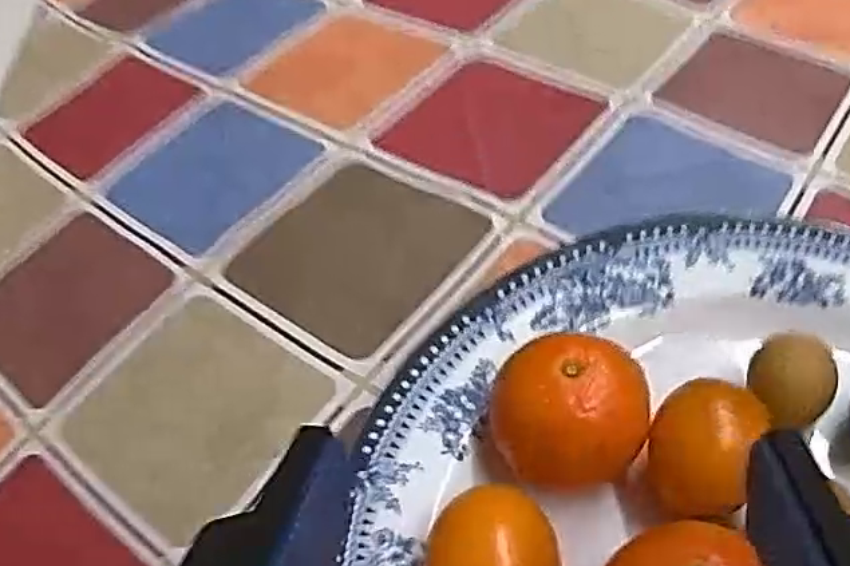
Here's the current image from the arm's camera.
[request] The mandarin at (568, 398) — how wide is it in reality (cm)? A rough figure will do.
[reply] 4 centimetres.
